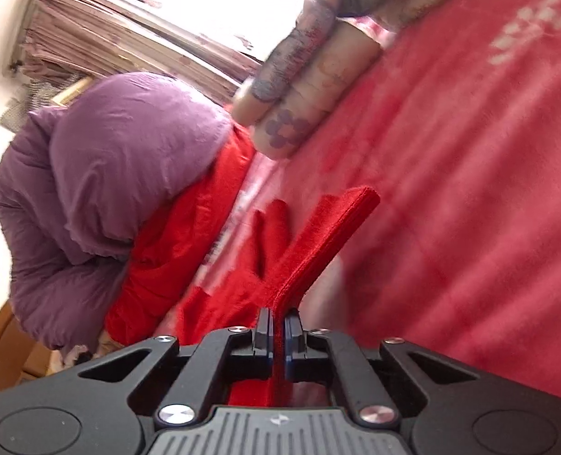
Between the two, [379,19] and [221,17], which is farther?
[221,17]

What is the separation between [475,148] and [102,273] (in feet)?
2.903

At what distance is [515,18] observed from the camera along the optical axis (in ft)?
0.477

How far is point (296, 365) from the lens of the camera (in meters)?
0.093

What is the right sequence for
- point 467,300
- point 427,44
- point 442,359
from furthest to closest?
point 427,44
point 467,300
point 442,359

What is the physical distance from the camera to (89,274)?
31.44 inches

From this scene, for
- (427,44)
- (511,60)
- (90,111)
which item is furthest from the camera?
(90,111)

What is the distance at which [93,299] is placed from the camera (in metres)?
0.741

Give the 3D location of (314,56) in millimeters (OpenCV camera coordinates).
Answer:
(39, -196, 354)

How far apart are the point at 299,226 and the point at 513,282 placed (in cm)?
20.2

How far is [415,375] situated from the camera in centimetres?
6.5

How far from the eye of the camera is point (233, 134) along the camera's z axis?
0.824 meters

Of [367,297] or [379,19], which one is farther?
[379,19]

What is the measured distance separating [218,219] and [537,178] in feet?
1.931

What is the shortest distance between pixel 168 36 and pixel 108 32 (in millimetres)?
437

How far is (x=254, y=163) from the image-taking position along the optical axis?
0.731 meters

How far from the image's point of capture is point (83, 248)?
2.300 ft

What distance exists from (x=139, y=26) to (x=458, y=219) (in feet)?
7.496

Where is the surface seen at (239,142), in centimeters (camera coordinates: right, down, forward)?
(-9.6, -20.2, 78.8)

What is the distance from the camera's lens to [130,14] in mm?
1715

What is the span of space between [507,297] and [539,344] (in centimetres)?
2.3

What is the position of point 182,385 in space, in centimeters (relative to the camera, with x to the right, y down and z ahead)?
(-2.0, 3.3, 6.3)
